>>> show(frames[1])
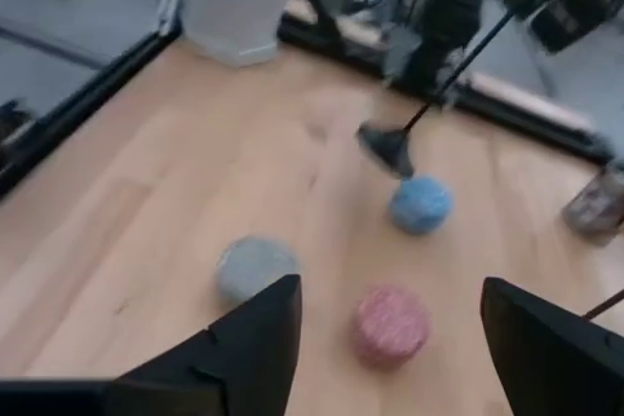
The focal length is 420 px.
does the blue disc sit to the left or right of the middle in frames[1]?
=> right
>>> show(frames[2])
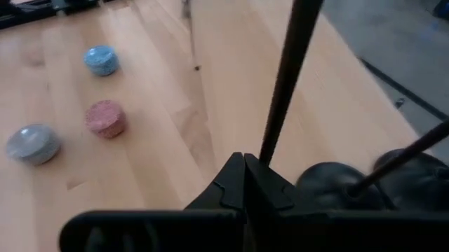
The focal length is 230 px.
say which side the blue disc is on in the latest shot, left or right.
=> left
